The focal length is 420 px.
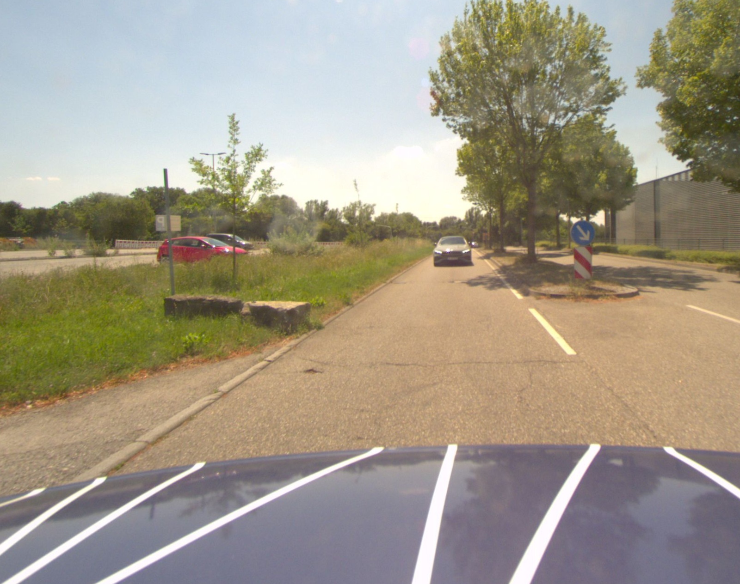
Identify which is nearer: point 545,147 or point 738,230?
point 545,147

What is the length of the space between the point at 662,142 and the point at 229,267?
51.5 feet

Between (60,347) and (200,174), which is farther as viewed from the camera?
(200,174)

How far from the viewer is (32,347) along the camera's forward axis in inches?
260

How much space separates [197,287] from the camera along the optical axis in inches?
453

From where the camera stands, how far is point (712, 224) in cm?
2920

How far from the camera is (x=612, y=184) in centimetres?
2458

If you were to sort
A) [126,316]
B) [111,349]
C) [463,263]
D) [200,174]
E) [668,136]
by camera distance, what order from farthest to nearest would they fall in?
1. [463,263]
2. [668,136]
3. [200,174]
4. [126,316]
5. [111,349]

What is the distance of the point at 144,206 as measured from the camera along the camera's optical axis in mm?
68789

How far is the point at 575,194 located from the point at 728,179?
18312 millimetres

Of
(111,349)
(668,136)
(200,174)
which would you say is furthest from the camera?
(668,136)

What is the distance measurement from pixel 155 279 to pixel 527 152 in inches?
476

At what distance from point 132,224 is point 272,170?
63.0m

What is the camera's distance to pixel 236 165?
12592 millimetres

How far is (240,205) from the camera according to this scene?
12472mm

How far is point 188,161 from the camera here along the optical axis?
1206 centimetres

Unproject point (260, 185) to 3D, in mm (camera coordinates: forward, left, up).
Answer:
(12883, 3040, 3160)

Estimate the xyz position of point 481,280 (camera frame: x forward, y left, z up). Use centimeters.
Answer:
(1342, -372, 36)

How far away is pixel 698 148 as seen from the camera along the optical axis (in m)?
13.1

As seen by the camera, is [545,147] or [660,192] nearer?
[545,147]

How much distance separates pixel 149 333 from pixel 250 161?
21.6 ft

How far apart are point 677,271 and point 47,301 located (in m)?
16.7

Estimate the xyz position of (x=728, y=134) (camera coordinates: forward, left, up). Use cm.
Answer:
(1070, -1114, 480)
